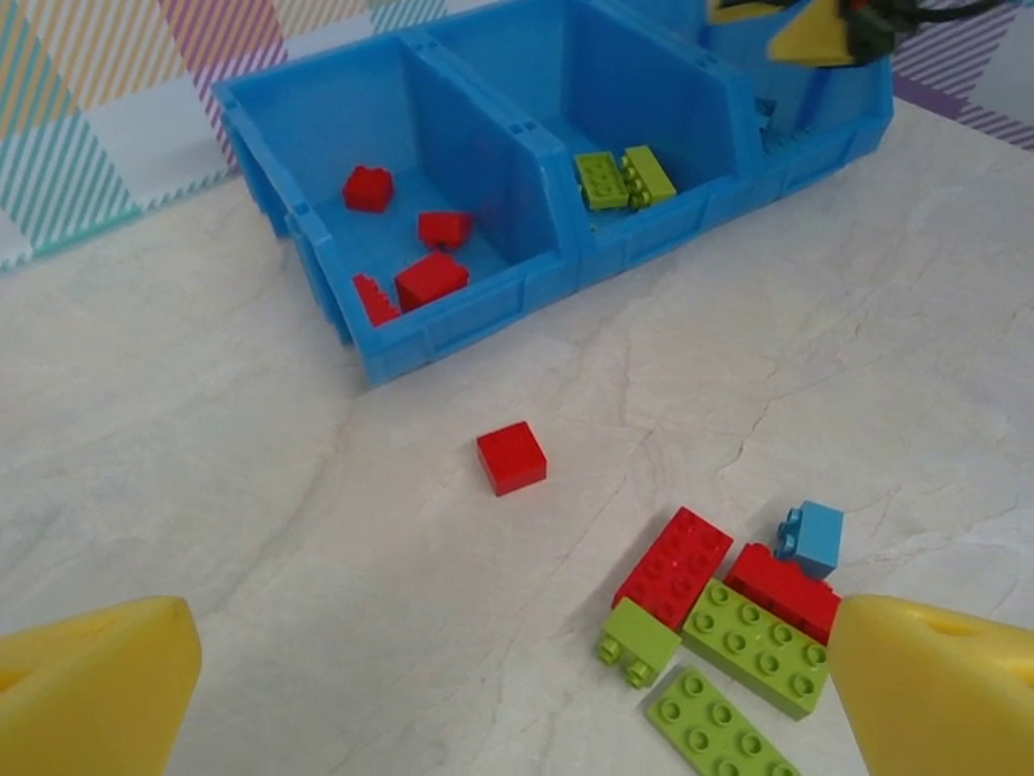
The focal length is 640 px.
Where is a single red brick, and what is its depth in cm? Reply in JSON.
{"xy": [512, 458], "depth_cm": 35.6}
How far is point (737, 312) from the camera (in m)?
0.447
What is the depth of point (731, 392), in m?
0.405
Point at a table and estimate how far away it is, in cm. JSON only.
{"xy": [243, 487], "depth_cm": 37.2}
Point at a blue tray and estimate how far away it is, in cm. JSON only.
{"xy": [483, 324], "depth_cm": 40.7}
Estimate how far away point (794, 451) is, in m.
0.378
